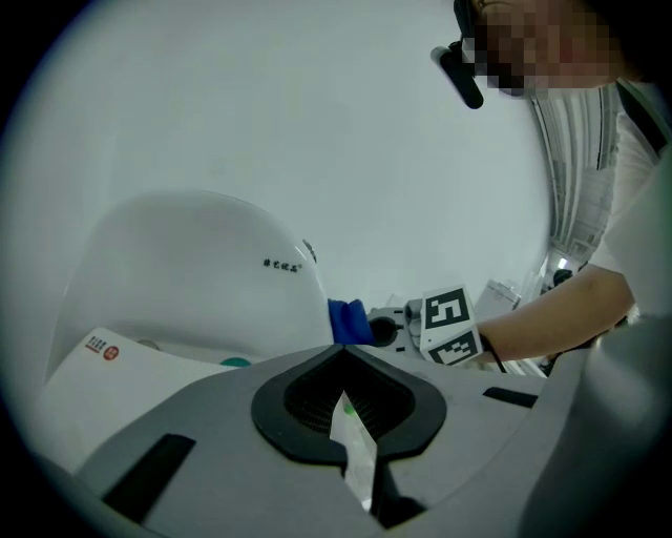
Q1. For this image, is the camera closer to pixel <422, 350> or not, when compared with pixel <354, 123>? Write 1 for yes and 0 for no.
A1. 1

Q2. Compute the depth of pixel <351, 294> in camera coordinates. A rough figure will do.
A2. 69 centimetres.

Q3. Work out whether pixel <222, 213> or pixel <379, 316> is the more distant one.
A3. Pixel <379, 316>.

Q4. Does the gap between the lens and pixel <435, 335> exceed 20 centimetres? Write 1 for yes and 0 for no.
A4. 0

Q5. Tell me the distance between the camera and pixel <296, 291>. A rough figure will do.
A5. 21 centimetres.

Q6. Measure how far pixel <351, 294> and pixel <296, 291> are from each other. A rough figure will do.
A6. 50 centimetres.

